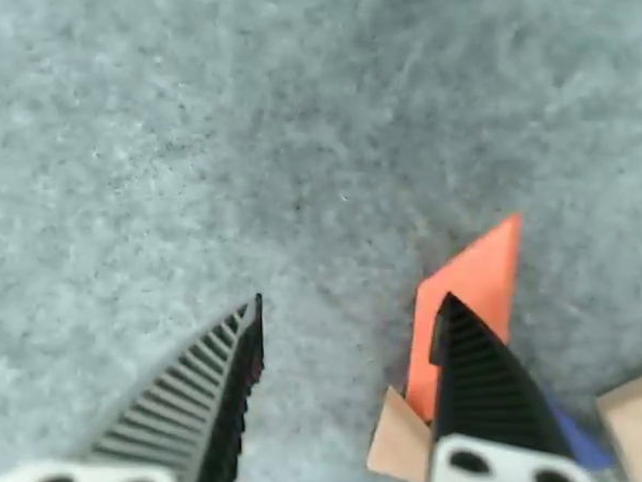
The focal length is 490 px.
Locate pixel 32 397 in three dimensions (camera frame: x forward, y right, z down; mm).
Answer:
(164, -97, 53)

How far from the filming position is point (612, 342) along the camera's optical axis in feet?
0.541

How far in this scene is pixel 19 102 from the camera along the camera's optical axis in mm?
148

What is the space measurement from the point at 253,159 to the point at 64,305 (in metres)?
0.079

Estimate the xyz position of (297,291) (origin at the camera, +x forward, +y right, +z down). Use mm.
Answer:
(155, -7, 16)

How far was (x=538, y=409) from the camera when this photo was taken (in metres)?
0.089

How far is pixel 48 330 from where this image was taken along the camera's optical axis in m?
0.160

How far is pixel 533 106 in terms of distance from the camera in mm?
148

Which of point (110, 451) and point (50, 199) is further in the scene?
point (50, 199)

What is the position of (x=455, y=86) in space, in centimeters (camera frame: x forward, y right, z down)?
(14.7, 4.0, -4.6)

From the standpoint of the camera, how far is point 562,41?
0.477 feet

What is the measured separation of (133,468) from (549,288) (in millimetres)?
135

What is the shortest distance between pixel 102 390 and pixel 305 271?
0.261ft

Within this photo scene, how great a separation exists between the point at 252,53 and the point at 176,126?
0.104 ft

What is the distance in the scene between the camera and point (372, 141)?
14.8 centimetres

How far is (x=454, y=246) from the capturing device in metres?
0.152

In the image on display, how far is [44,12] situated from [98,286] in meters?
0.084

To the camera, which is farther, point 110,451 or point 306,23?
point 306,23

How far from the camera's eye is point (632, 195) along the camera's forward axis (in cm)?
15.4

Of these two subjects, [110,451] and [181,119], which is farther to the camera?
[181,119]

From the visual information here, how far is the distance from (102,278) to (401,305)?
0.316 ft
